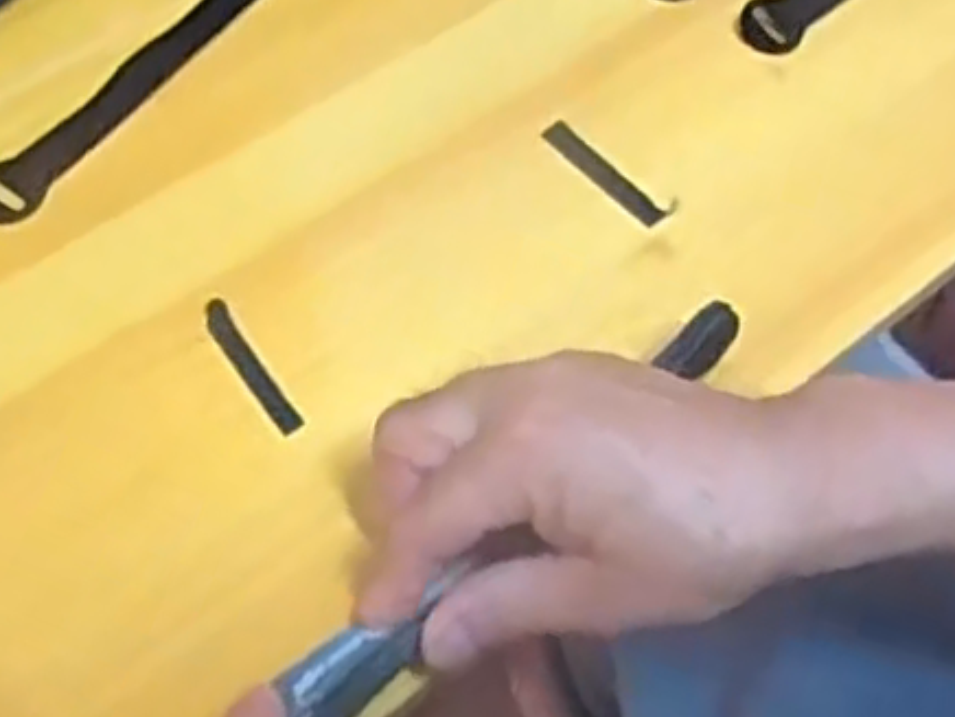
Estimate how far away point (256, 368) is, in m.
0.47
